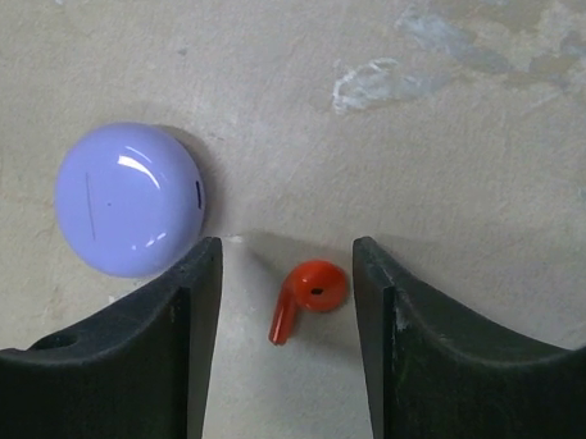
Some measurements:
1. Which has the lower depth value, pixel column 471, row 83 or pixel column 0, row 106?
Pixel column 471, row 83
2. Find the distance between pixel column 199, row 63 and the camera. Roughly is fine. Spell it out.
Sixteen centimetres
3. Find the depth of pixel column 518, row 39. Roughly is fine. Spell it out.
Thirteen centimetres
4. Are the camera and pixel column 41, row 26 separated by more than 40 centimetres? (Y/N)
N
